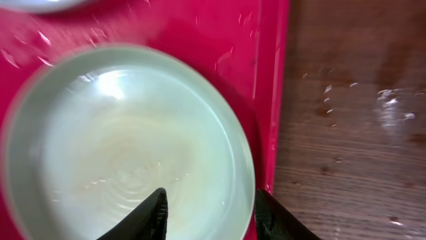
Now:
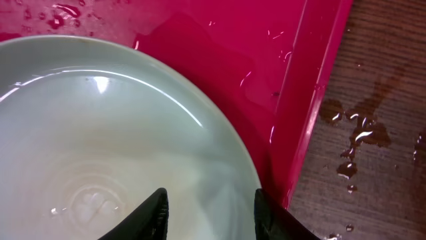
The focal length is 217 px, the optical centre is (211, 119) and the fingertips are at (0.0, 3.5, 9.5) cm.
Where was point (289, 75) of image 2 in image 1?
[259, 46]
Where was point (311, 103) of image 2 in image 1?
[279, 63]
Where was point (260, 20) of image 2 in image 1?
[231, 9]
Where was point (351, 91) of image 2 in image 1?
[311, 49]
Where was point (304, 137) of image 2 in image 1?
[276, 91]
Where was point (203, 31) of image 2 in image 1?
[192, 27]
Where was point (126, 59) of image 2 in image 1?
[144, 58]
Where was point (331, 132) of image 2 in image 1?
[303, 83]
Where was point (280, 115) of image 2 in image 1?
[258, 80]
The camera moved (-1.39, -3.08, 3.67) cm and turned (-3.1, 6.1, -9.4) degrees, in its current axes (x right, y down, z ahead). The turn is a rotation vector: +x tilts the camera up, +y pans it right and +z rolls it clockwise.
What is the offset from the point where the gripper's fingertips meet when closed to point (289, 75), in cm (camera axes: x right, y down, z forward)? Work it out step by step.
In image 1: (259, 46)
Lens distortion: small
Corrected for the turn = (259, 46) rotated by (3.1, -6.1, 9.4) degrees = (248, 41)
Parallax in x = 248 - 289 = -41 px
Pixels from centre = 248 - 211 = 37 px
Depth = (focal length * move right - pixels from centre * move ahead) / parallax = (217 * (-1.39) - 37 * 3.67) / (-41) = (-301.63 - 135.79) / (-41) = -437.42 / (-41) = 10.7 cm
Right of the camera = (x - centre x) * depth / focal length = (289 - 211) * 10.7 / 217 = 3.8 cm
Down from the camera = (y - centre y) * depth / focal length = (75 - 119) * 10.7 / 217 = -2.2 cm
Offset = (right, down, depth) - fingertips = (3.8, -2.2, 10.7) - (0.0, 3.5, 9.5) = (3.8, -5.7, 1.2) cm
Between the fingers? no
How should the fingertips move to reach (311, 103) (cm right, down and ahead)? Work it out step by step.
In image 1: (279, 63)
Lens distortion: small
Corrected for the turn = (279, 63) rotated by (3.1, -6.1, 9.4) degrees = (264, 62)
Parallax in x = 264 - 311 = -47 px
Pixels from centre = 264 - 211 = 53 px
Depth = (focal length * move right - pixels from centre * move ahead) / parallax = (217 * (-1.39) - 53 * 3.67) / (-47) = (-301.63 - 194.51) / (-47) = -496.14 / (-47) = 10.6 cm
Right of the camera = (x - centre x) * depth / focal length = (311 - 211) * 10.6 / 217 = 4.9 cm
Down from the camera = (y - centre y) * depth / focal length = (103 - 119) * 10.6 / 217 = -0.8 cm
Offset = (right, down, depth) - fingertips = (4.9, -0.8, 10.6) - (0.0, 3.5, 9.5) = (4.9, -4.3, 1.1) cm
Between the fingers? no
